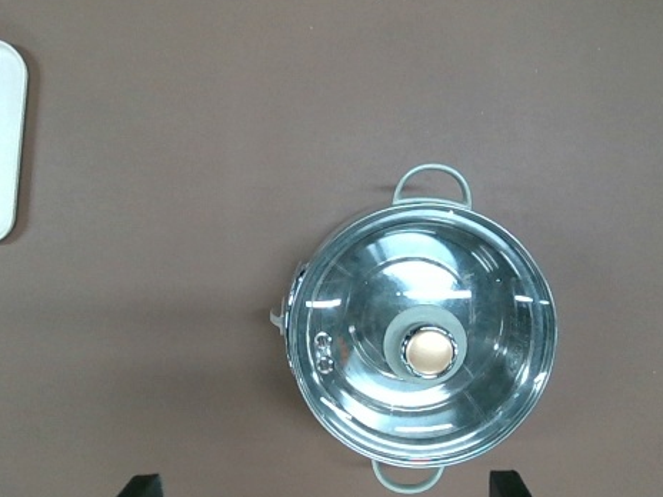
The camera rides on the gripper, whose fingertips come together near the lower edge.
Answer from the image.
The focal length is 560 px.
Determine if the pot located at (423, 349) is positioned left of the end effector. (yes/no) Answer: no
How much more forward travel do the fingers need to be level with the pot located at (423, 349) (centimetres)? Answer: Looks like 28.3 cm.
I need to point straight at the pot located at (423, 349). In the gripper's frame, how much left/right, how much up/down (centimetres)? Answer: It's 6.2 cm to the right and 2.9 cm down.
